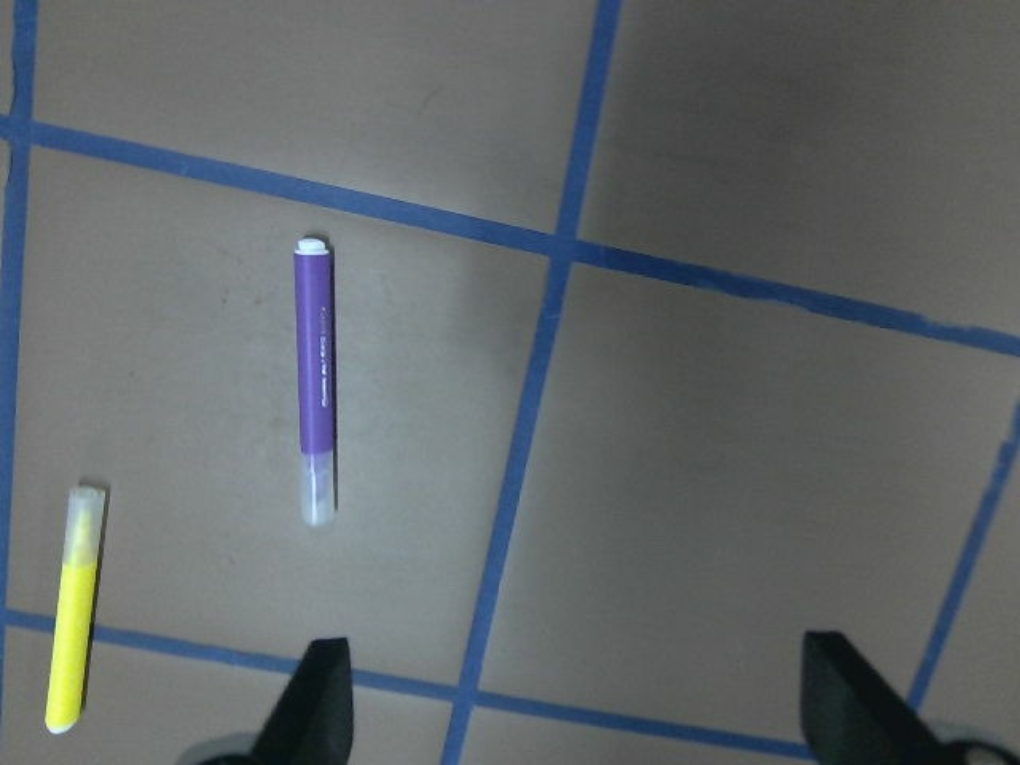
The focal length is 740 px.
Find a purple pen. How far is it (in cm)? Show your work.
Pixel: (313, 262)
Opposite edges: (312, 238), (316, 525)
Size in pixels = sqrt((316 - 312)**2 + (525 - 238)**2) = 287 px
True size ~ 13.9 cm
Depth = focal length * true size / size in pixels = 740 * 13.9 / 287 = 35.8 cm
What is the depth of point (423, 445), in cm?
36.0
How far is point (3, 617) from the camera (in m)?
0.375
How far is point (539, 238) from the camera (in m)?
0.337
